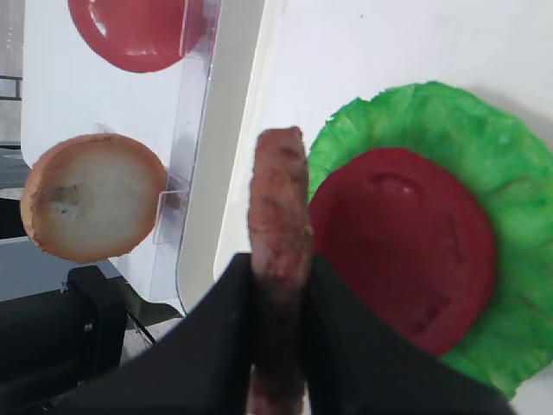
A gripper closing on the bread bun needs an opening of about 90 mm.
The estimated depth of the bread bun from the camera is 292 mm.
